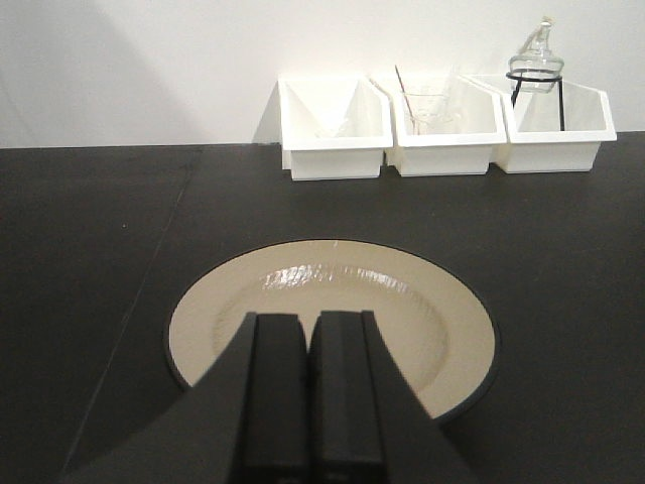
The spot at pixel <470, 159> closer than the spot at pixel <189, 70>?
yes

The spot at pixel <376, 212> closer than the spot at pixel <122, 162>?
yes

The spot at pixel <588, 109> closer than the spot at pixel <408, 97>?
yes

